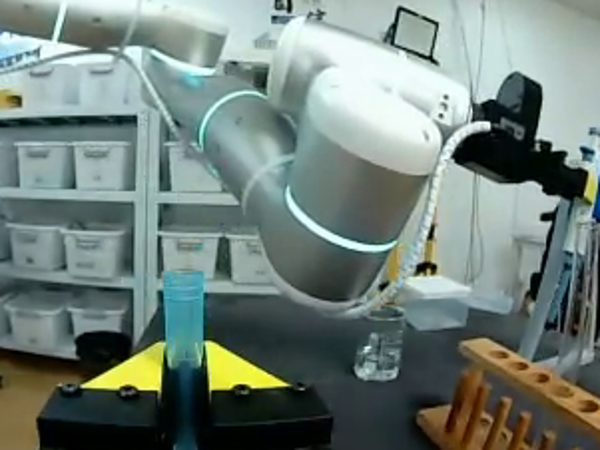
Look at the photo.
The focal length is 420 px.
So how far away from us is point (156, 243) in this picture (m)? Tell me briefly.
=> About 1.90 metres.
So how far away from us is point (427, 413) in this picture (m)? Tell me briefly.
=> About 0.38 metres.
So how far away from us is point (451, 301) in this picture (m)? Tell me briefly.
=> About 0.68 metres.
